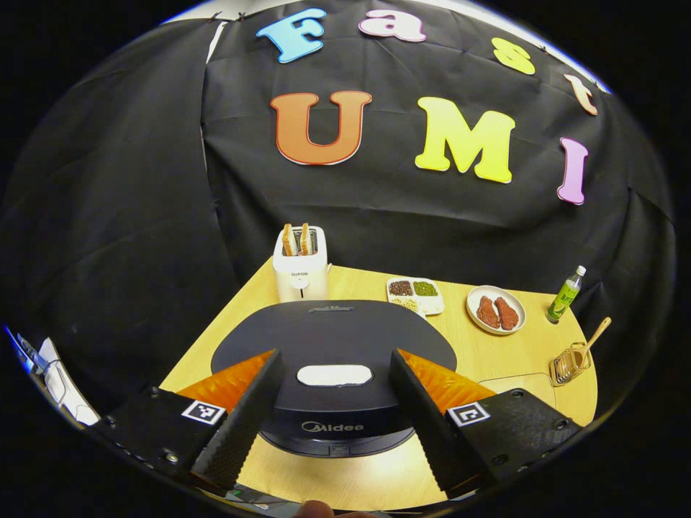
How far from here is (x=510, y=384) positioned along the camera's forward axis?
29.6 cm

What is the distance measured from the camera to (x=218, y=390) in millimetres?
84

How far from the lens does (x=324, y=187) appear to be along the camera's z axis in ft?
2.260

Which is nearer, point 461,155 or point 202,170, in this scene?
point 461,155

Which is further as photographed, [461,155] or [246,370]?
[461,155]

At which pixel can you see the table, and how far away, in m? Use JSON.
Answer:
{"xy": [505, 352], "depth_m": 0.392}

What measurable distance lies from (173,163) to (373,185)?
66.9 centimetres

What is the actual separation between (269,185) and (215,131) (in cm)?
32.7

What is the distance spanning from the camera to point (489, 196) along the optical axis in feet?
2.011

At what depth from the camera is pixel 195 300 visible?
2.450 ft

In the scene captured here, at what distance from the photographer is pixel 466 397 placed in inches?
3.13

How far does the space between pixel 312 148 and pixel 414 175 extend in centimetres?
32.6

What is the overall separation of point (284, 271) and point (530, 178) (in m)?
0.832

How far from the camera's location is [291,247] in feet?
1.690

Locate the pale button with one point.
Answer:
[334,375]

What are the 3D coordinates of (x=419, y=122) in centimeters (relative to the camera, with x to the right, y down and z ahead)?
(21.8, -46.0, 54.2)

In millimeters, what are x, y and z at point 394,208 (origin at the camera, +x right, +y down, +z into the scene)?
(153, -180, 687)

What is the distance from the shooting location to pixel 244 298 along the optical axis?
56.7cm

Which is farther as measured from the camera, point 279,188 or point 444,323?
point 279,188
